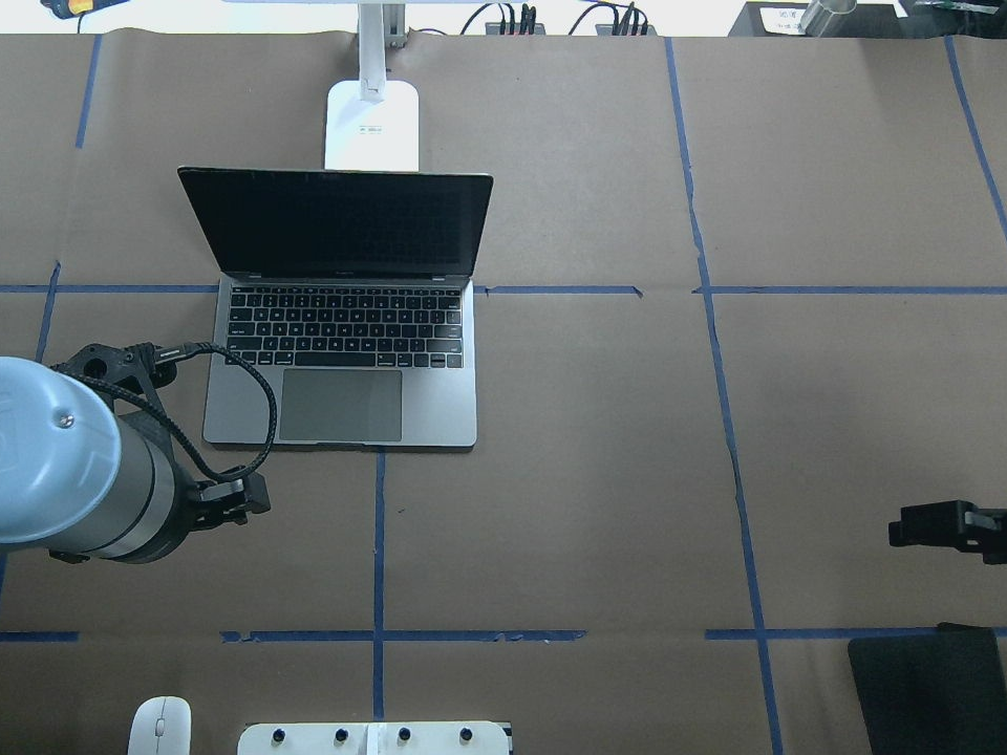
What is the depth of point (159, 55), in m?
1.024
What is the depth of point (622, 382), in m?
0.858
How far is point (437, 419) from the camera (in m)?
0.827
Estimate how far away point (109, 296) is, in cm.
89.1
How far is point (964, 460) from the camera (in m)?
0.828
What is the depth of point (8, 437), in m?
0.299
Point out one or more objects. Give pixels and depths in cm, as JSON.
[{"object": "silver grey laptop", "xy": [345, 310], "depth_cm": 87.7}, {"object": "black mouse pad", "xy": [914, 700], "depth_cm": 73.8}]
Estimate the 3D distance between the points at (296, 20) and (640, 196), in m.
0.638
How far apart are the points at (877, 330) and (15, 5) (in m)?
1.364
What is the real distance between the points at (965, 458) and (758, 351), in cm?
24.9
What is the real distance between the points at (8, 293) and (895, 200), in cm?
112.1
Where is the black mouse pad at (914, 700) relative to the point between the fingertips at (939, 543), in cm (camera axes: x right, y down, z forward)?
3.0, 17.5, 7.5
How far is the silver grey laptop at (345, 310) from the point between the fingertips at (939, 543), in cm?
63.5
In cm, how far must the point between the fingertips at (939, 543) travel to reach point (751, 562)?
17.3
